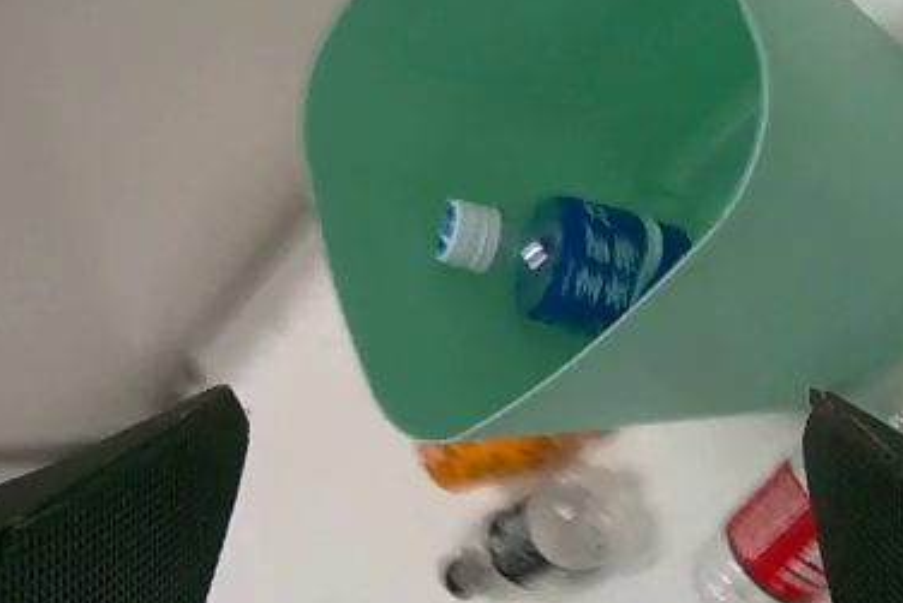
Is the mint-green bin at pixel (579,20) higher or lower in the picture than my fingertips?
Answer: higher
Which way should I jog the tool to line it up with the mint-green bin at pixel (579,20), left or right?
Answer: right
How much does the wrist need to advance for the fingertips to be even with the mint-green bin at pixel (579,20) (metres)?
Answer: 0.330
